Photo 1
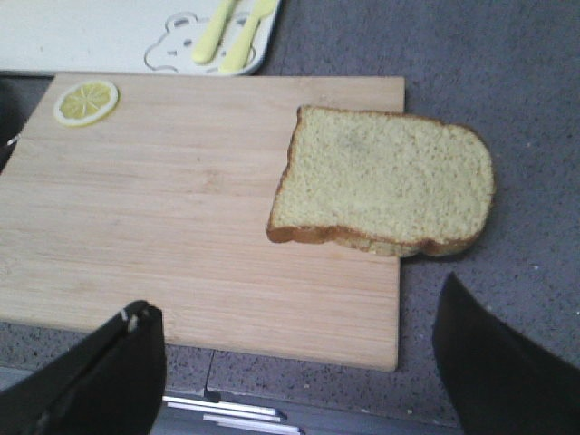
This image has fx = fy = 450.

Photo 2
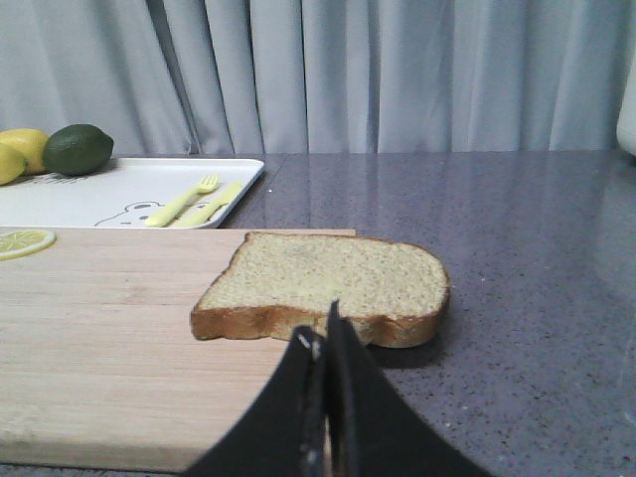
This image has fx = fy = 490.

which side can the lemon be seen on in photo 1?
left
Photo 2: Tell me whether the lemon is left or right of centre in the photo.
left
